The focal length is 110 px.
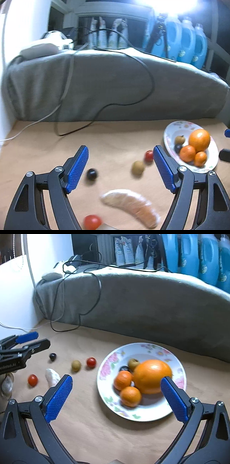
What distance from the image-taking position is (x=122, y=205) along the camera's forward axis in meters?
0.136

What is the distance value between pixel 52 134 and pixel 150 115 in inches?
11.41

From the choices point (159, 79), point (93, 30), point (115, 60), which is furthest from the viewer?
point (93, 30)

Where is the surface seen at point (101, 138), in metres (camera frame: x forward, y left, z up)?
(0.265, 0.033, -0.058)

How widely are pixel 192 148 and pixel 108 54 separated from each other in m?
0.286

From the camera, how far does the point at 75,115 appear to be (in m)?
0.297

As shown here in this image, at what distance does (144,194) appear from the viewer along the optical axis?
159 millimetres

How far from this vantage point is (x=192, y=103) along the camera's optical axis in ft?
1.011

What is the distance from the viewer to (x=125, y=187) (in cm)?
17.2

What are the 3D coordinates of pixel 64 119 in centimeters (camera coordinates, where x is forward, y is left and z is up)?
(30.0, 15.0, -1.1)

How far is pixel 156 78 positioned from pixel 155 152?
20.7 centimetres

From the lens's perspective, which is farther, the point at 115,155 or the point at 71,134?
the point at 71,134

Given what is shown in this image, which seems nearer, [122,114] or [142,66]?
[142,66]

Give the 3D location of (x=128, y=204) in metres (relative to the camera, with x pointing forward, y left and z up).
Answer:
(0.134, -0.019, -0.145)

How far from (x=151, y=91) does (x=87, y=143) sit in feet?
0.682

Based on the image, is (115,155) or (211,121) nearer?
(115,155)

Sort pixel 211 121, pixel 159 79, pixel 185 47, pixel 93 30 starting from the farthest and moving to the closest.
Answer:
pixel 93 30, pixel 185 47, pixel 211 121, pixel 159 79

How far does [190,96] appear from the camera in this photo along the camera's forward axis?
11.44 inches

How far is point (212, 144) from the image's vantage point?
21.6 centimetres

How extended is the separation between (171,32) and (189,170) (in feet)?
1.984

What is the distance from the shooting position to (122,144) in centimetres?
25.6

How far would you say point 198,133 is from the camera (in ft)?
0.686

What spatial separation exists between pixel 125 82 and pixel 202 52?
0.557 m
